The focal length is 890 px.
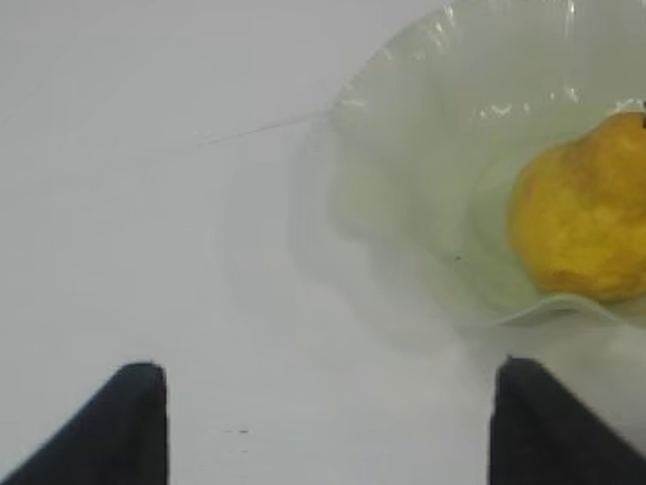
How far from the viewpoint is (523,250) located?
37.1 cm

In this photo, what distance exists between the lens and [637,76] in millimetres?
451

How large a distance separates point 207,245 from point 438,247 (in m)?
0.12

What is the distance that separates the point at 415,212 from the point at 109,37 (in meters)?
0.28

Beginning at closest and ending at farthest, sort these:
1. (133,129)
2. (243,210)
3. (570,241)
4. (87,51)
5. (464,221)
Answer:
(570,241) → (464,221) → (243,210) → (133,129) → (87,51)

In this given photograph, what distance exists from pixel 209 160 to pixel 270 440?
0.592 ft

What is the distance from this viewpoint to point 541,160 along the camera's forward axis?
37.7 centimetres

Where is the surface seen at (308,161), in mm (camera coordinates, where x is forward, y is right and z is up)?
(483, -8, 44)

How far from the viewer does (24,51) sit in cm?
60.6

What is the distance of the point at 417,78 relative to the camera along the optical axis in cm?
45.4

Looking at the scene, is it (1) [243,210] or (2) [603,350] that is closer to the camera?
(2) [603,350]

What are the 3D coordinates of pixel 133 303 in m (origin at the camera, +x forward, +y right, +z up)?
(0.444, -0.095, -0.030)

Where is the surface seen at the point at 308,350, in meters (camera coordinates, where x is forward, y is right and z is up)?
(0.406, -0.007, -0.049)

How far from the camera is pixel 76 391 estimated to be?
41.8cm

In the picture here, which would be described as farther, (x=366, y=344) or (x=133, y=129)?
(x=133, y=129)

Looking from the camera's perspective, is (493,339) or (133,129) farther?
(133,129)

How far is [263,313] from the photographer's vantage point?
0.42 meters

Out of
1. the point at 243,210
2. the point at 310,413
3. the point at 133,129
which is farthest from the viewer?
the point at 133,129

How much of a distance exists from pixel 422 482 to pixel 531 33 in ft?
0.79

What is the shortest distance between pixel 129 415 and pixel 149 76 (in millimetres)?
485

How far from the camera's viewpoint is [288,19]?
0.57 meters

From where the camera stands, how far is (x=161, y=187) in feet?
1.62

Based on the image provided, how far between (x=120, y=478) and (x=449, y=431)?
0.944 ft
